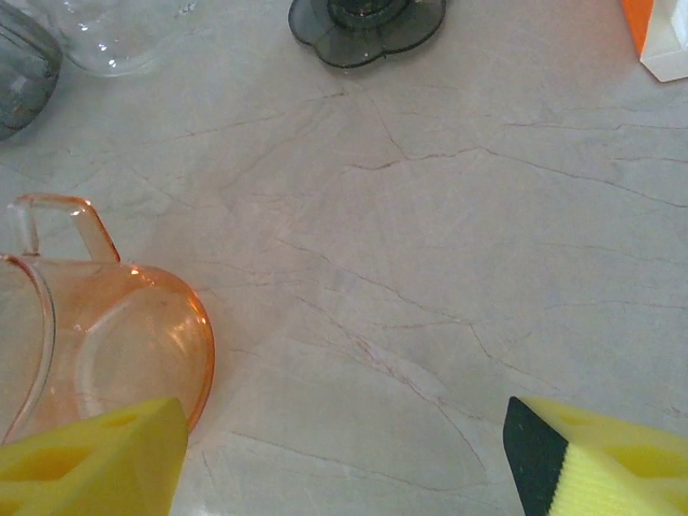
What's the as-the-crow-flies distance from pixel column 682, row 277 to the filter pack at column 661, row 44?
The direct distance between pixel column 682, row 277 and the filter pack at column 661, row 44 works out to 105 millimetres.
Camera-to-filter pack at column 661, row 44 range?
Measured from the camera, the filter pack at column 661, row 44 is 186 millimetres away.
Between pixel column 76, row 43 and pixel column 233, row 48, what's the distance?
Measured in 3D, the distance from pixel column 76, row 43 to pixel column 233, row 48 is 143 millimetres.
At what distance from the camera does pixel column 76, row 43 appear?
Relative to the camera, pixel column 76, row 43 sits at a depth of 318 millimetres.
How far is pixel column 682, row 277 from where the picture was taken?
In this image, the depth of pixel column 682, row 277 is roughly 167 millimetres.
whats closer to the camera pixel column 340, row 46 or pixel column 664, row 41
Of pixel column 340, row 46 and pixel column 664, row 41, the lower depth value goes to pixel column 664, row 41.
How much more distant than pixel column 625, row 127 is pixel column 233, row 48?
The additional distance from the camera to pixel column 233, row 48, beyond pixel column 625, row 127, is 81 millimetres.
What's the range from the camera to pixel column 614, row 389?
Seen from the camera, pixel column 614, row 389 lies at a depth of 163 millimetres.
